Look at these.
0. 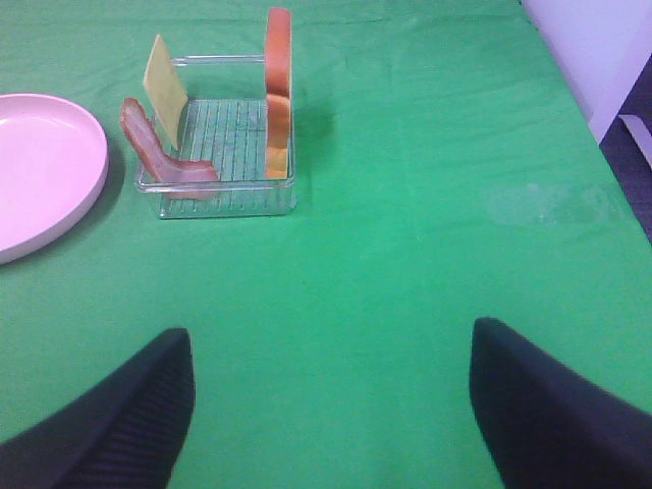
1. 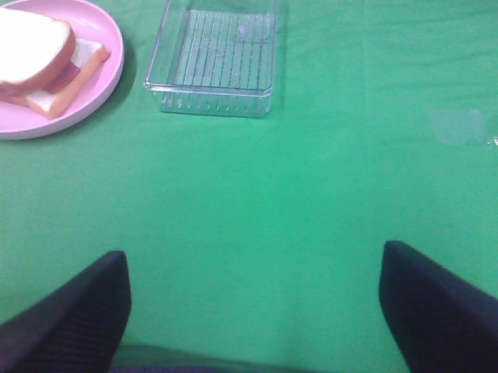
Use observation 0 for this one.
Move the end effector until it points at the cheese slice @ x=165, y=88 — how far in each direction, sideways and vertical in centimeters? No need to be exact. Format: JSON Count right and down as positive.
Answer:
{"right_cm": -15, "down_cm": -2}
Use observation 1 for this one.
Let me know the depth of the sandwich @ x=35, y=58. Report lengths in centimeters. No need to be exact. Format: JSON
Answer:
{"result_cm": 40}
